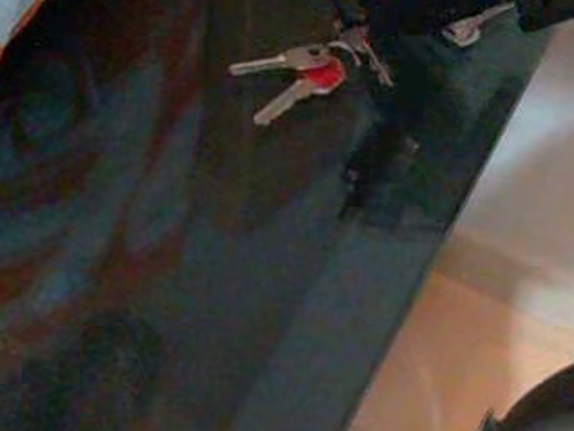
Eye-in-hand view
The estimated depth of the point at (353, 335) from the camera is 28.2 centimetres.
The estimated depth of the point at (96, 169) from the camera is 31.3 centimetres.
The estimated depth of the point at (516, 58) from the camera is 35.8 centimetres.
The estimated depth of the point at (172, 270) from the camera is 29.1 centimetres.
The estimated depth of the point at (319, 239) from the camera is 30.3 centimetres.
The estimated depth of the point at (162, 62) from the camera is 34.3 centimetres.
